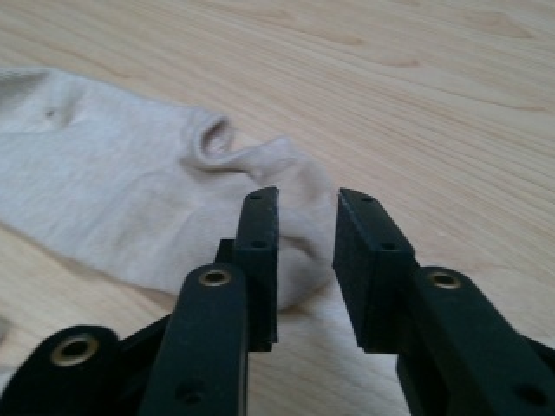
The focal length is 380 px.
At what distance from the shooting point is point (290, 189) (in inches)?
5.28

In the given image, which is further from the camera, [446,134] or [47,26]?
[47,26]

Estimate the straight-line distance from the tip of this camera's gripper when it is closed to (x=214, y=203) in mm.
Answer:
42

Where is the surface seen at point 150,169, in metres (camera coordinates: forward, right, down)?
(0.154, -0.052, -0.016)

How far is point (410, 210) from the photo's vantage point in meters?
0.148

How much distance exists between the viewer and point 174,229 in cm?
13.1

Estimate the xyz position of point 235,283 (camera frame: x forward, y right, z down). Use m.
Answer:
(0.066, -0.007, 0.013)

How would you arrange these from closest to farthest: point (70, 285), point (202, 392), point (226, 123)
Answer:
point (202, 392), point (70, 285), point (226, 123)

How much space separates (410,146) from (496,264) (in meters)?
0.061

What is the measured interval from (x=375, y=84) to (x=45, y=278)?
167 mm

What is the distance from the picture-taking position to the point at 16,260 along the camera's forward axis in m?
0.133

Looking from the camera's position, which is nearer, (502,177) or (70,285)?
(70,285)

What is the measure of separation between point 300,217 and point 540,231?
0.308 ft

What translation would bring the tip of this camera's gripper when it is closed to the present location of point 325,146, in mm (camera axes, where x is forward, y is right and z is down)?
(53, 12, -33)

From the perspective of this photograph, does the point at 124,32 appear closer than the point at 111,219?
No

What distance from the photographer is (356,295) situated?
0.261 ft

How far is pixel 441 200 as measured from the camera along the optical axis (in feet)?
0.495

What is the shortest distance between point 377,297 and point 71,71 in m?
0.193

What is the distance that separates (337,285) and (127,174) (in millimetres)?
94

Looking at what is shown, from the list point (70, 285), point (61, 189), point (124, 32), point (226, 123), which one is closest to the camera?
point (70, 285)

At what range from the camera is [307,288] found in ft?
0.404

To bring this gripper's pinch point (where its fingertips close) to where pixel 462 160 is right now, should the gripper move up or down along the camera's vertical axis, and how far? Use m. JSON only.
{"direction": "up", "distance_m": 0.027}

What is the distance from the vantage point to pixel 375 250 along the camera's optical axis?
7.0cm

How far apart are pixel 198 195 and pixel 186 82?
7.6 centimetres

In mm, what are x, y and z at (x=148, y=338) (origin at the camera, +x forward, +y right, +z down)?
(62, -21, 21)

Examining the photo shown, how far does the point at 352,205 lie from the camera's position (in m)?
0.088

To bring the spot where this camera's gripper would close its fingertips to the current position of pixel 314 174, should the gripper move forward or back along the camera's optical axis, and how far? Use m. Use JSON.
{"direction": "forward", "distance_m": 0.024}
